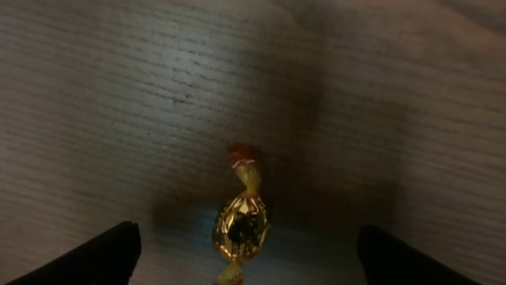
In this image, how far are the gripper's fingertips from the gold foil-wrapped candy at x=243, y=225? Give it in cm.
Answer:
0.7 centimeters
